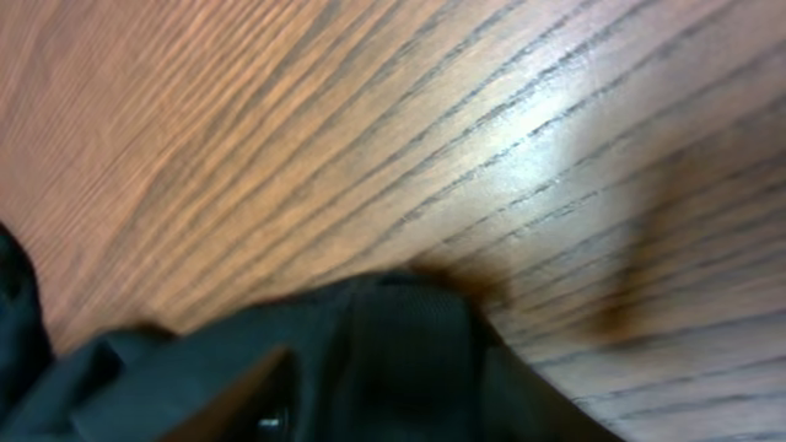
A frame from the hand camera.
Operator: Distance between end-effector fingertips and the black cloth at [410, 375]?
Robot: about 0.006 m
